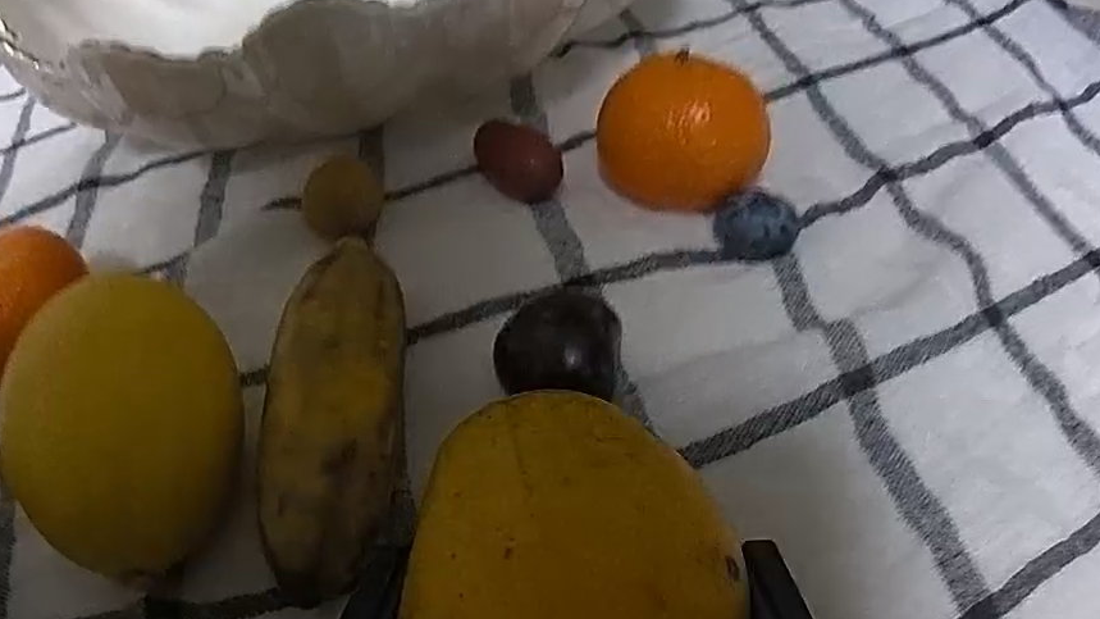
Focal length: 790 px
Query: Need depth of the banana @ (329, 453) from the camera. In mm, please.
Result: 140 mm.
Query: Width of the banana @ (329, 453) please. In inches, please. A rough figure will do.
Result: 1 in.
